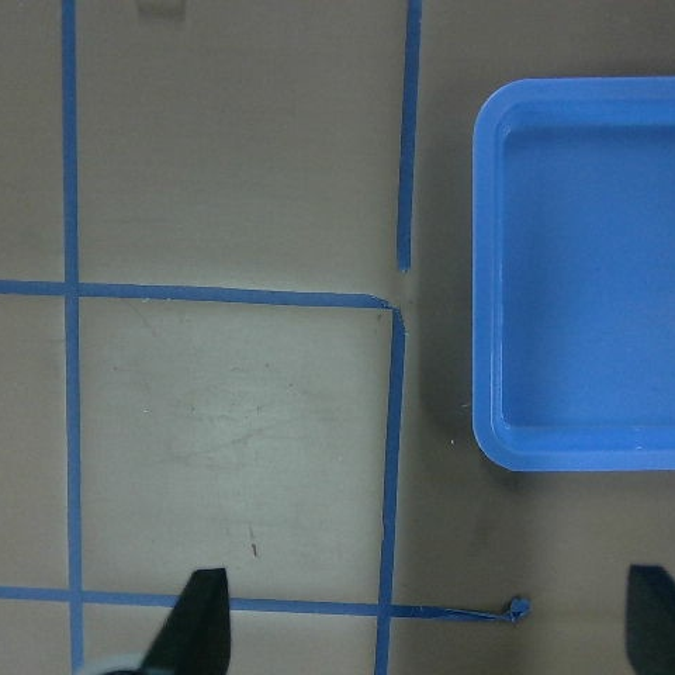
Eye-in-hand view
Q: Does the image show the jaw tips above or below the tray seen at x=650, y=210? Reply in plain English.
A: In the image, the jaw tips are below the tray seen at x=650, y=210.
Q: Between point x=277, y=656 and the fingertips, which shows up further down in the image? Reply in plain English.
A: In the image, point x=277, y=656 appears further down.
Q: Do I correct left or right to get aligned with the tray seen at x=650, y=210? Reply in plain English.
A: For alignment with the tray, the direction of travel is right.
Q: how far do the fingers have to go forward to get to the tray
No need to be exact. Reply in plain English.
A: Looking down the gripper's axis, the fingertips are behind the tray by 32 cm.
